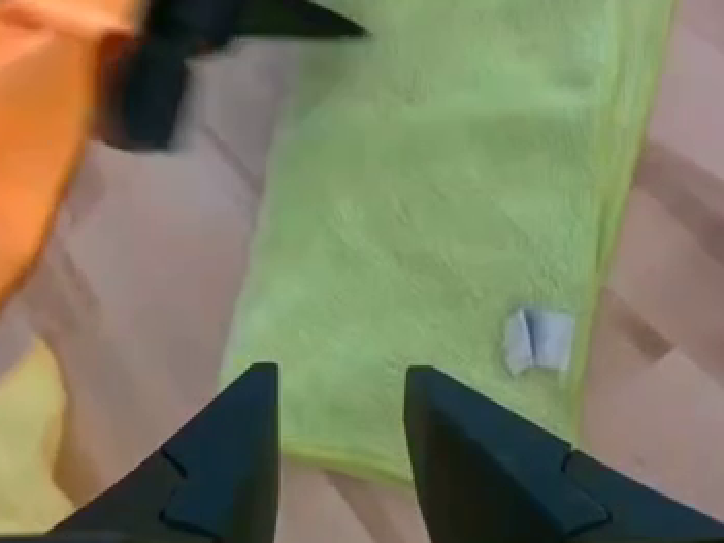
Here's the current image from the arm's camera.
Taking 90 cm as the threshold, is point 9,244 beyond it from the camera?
nope
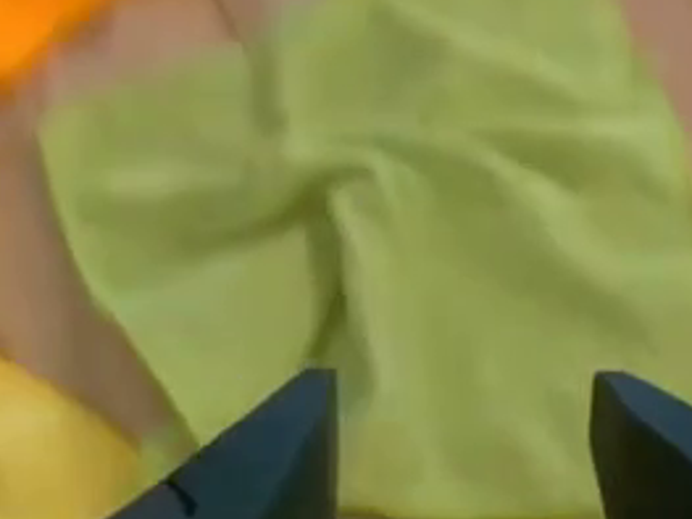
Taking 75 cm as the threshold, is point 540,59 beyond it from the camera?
nope
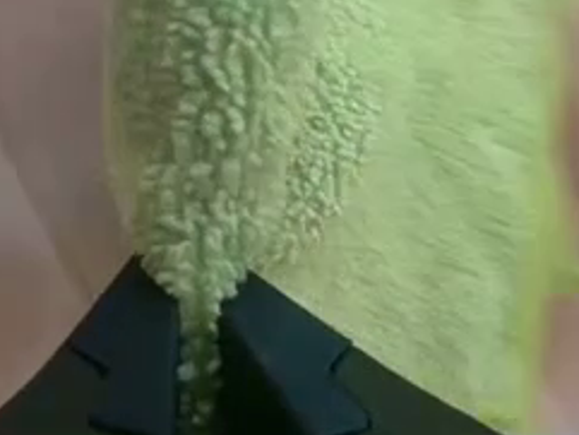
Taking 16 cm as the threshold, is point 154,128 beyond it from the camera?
nope
